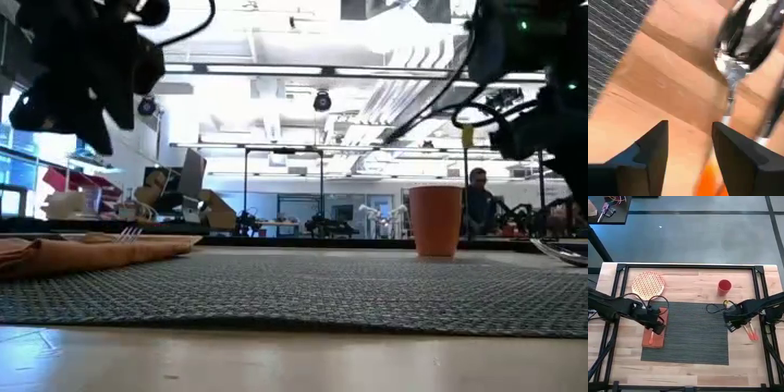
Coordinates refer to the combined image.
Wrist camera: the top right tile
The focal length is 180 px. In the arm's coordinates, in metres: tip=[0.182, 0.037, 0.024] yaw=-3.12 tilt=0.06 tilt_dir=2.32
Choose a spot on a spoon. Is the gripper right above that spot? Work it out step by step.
Spoon: pixel (749, 30)
Where the gripper would land: (685, 100)
Error right in the image ≈ 0.037 m
Error up in the image ≈ 0.056 m
Image right, in the arm's axes = (cos(yaw), sin(yaw)) = (cos(-3.12), sin(-3.12)) = (-1.000, -0.022)
Image up, in the arm's axes = (-sin(yaw), cos(yaw)) = (0.022, -1.000)
Move = error right × image right + error up × image up = 0.037 × (-1.000, -0.022) + 0.056 × (0.022, -1.000) = (-0.036, -0.057) m
Target = tip + move = (0.182, 0.037) + (-0.036, -0.057) = (0.146, -0.020) m
Length of the move = √((-0.036)² + (-0.057)²) = 0.067 m
Lined up (within 0.02 m)? 0.067 ≥ 0.02, so no
